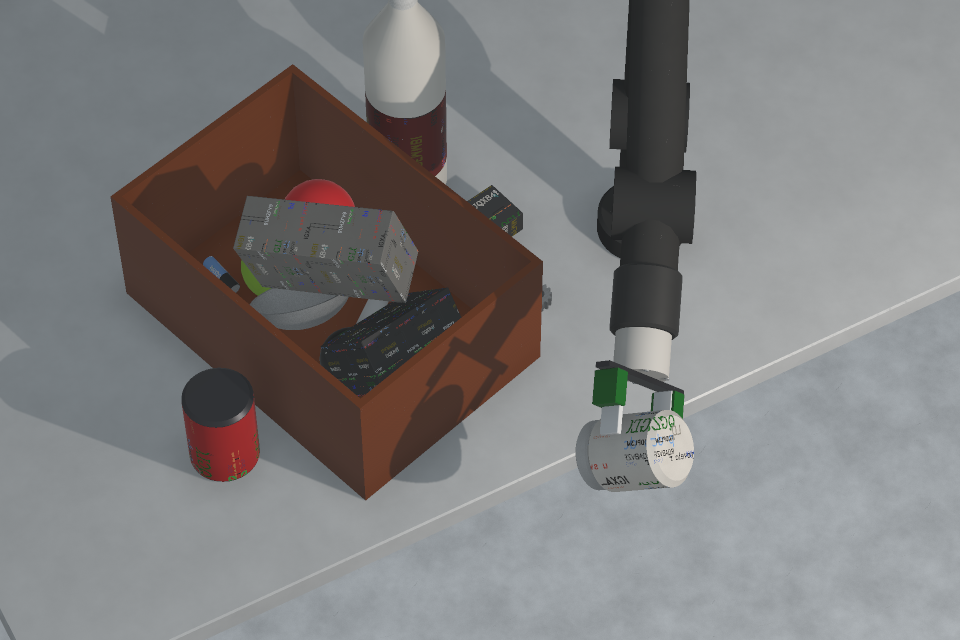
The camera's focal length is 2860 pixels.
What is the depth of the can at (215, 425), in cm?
290.0
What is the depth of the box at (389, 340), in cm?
300.3
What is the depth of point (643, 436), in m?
2.76
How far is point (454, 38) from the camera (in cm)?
335.7
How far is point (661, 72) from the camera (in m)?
2.83
